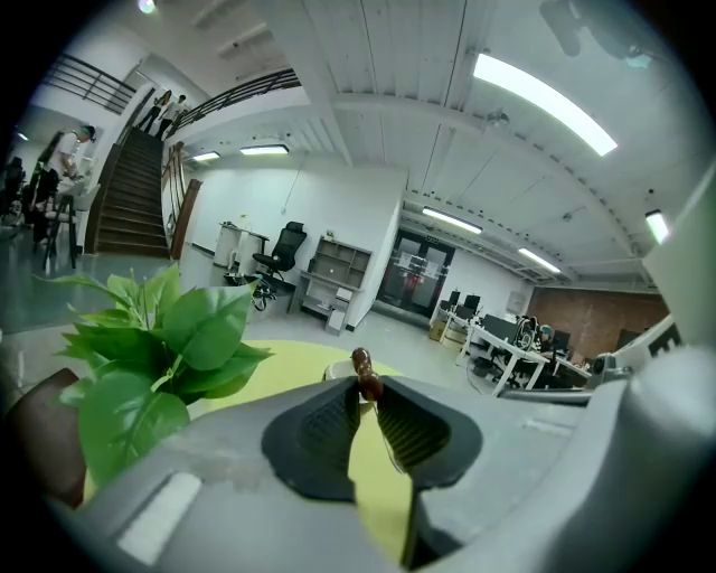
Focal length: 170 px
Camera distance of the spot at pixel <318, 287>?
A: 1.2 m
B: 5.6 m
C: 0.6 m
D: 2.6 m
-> D
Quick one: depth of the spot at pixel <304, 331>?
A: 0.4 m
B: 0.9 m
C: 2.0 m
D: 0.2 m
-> C
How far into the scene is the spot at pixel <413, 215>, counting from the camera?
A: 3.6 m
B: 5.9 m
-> A
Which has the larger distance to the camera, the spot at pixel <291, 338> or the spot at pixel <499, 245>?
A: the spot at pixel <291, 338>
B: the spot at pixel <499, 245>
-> B
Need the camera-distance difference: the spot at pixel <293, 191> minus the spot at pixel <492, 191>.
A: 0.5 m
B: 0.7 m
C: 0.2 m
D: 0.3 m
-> B
